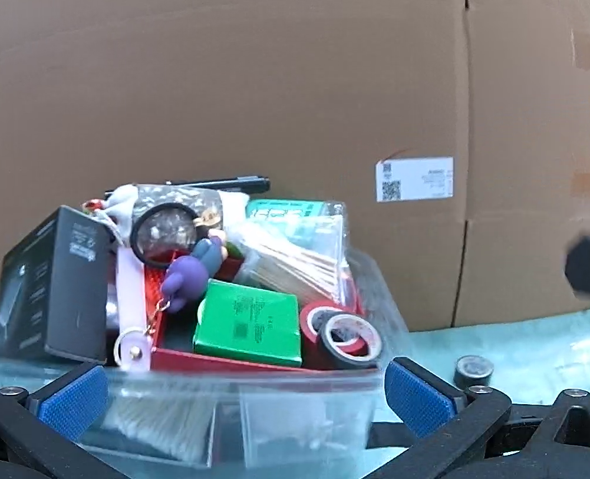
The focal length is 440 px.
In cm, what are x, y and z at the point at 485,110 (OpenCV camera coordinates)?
(19.0, -12.8, 39.6)

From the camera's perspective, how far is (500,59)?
0.377 metres

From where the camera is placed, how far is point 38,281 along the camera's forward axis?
24.6 centimetres

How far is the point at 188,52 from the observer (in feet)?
1.216

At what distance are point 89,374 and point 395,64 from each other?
366mm

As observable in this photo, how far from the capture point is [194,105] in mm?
388

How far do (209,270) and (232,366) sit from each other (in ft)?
0.239

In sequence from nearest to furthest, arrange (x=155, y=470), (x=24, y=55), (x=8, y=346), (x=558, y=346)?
1. (x=8, y=346)
2. (x=155, y=470)
3. (x=24, y=55)
4. (x=558, y=346)

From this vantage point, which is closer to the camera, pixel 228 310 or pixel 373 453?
pixel 228 310

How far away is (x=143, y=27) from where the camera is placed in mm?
361

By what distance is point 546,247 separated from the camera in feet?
1.493

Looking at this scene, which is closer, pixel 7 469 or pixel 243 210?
pixel 7 469

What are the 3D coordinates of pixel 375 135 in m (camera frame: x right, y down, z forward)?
(0.077, -0.098, 0.403)

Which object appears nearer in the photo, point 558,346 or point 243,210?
point 243,210

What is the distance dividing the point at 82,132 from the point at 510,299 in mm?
504

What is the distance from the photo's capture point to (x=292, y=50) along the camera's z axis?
37.3cm

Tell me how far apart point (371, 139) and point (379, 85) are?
0.052 metres

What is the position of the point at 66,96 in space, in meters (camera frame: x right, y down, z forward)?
(-0.223, -0.145, 0.380)

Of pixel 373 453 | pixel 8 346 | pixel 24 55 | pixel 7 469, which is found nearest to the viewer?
pixel 7 469

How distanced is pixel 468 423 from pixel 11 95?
0.482 metres

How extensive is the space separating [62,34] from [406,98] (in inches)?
13.33

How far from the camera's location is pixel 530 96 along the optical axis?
39.2 cm

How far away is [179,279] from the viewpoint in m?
0.257
